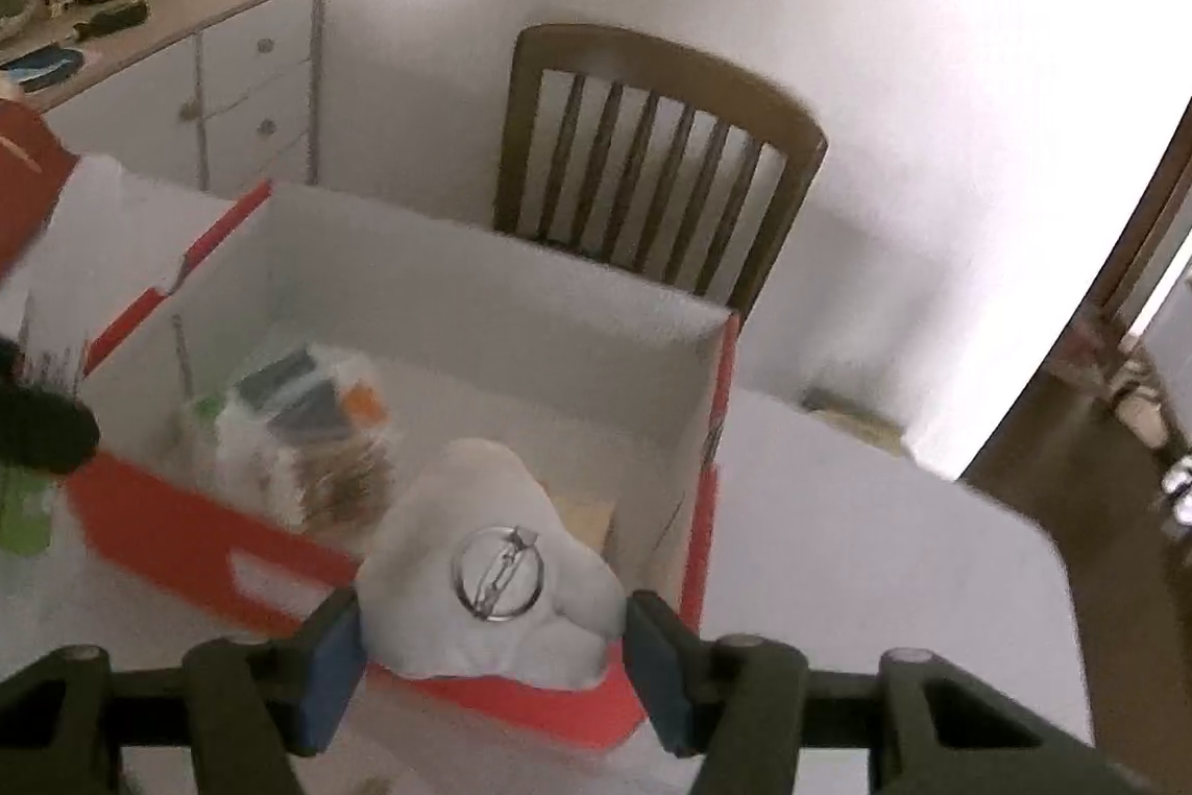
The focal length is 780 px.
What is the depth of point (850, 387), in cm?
123.2
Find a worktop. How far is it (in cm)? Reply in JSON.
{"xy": [882, 548], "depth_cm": 43.9}
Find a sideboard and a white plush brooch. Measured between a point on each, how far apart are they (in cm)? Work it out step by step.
Sideboard: at (204, 57), depth ≈ 86.9 cm
White plush brooch: at (491, 584), depth ≈ 13.5 cm
Offset in the image plane ≈ 62.4 cm
Depth offset = 86.9 − 13.5 = 73.4 cm
Distance = √(offset in the image plane² + depth offset²) = √(62.4² + 73.4²) = 96.3 cm
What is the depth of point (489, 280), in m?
0.425
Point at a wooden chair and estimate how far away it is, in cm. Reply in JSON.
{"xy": [648, 172], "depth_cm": 109.3}
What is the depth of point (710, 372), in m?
0.398
